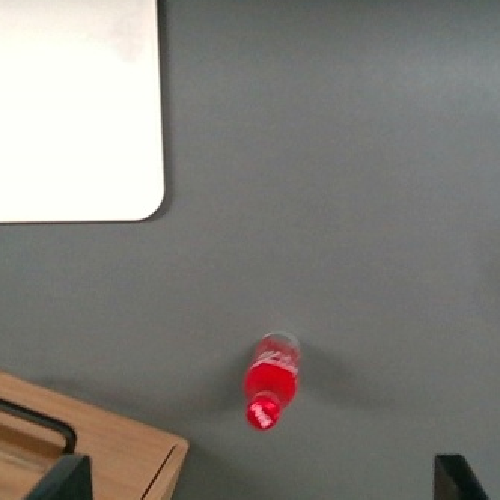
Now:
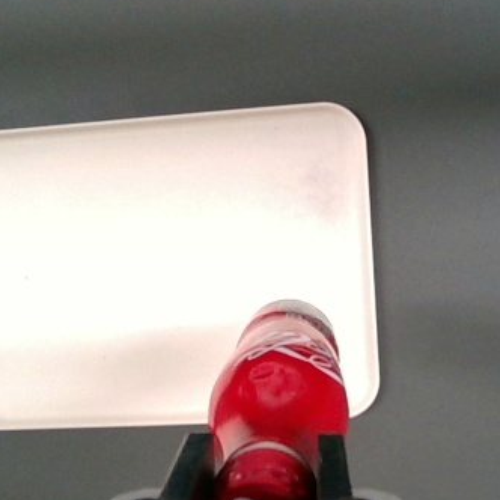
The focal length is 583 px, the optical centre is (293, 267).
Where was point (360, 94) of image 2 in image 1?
out of view
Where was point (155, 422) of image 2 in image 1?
out of view
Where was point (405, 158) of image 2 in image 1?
[189, 18]
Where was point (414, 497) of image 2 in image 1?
[194, 289]
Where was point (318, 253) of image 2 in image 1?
[121, 90]
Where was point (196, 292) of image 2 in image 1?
[27, 118]
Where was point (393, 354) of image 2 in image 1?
[179, 173]
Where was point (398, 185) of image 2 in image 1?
[183, 39]
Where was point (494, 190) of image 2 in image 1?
[256, 46]
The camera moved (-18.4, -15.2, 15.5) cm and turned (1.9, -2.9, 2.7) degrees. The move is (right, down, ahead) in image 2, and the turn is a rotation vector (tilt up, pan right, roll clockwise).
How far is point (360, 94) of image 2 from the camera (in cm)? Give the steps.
Same point in image 1: out of view, so can't triangulate
Depth by eye ≈ 47.6 cm
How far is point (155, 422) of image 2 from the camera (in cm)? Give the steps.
Same point in image 1: out of view, so can't triangulate
Depth by eye ≈ 52.1 cm
